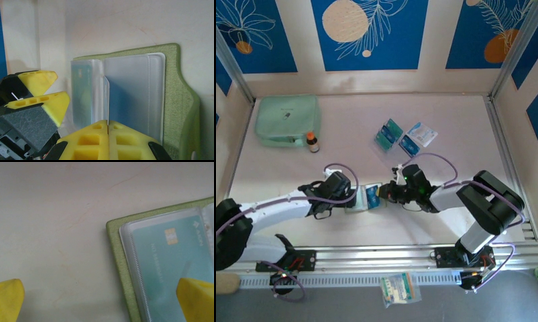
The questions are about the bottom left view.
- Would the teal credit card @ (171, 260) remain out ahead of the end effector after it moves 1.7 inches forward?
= No.
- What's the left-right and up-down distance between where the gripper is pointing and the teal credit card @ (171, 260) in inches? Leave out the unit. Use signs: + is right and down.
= [2.0, -0.2]
